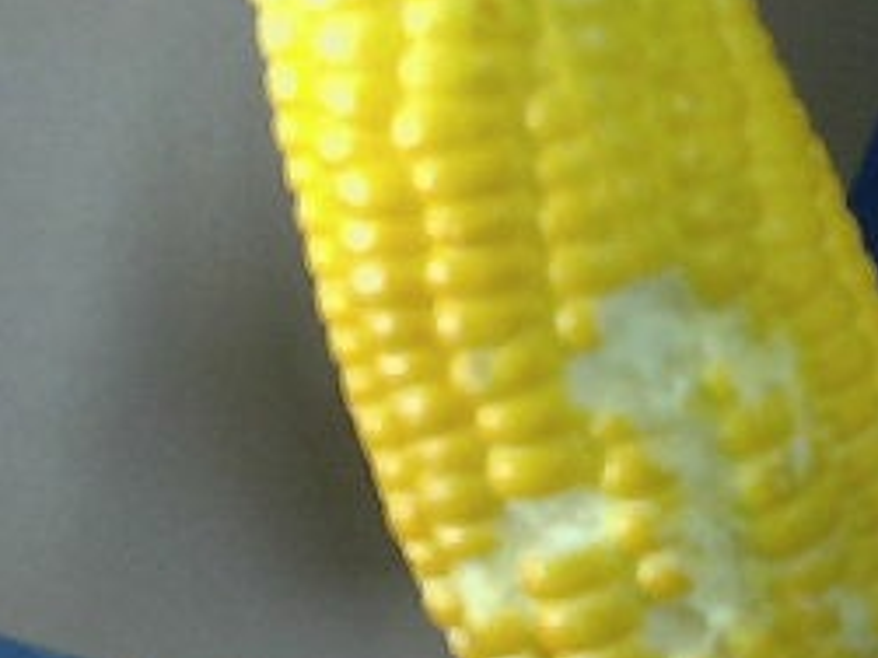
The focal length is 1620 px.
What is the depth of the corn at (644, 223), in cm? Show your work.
Physical span ≈ 4.2 cm
Opposite edges: (331, 330), (828, 161)
Span in pixels = √((828 − 331)² + (330 − 161)²) = 525 px
Distance from the camera = focal length × physical span ÷ span in pixels = 1620 × 4.2 ÷ 525 = 13.0 cm
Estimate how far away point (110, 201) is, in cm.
16.9
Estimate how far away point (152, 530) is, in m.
0.17
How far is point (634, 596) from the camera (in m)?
0.12
